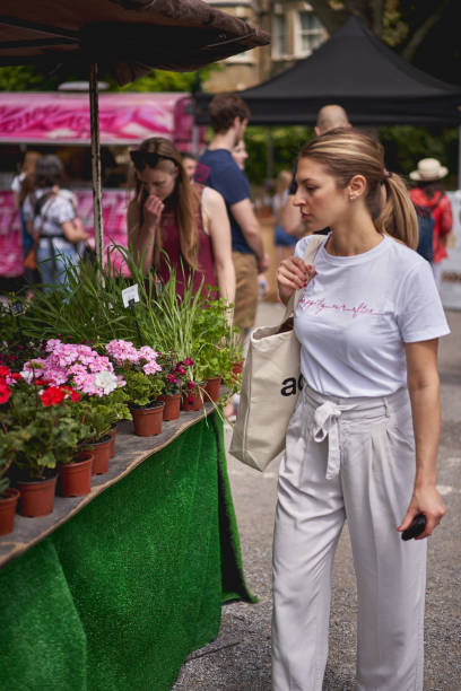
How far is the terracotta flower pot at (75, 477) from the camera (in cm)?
231.8
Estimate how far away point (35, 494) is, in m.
2.162
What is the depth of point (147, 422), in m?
2.891
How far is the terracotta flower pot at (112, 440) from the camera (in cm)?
262.5
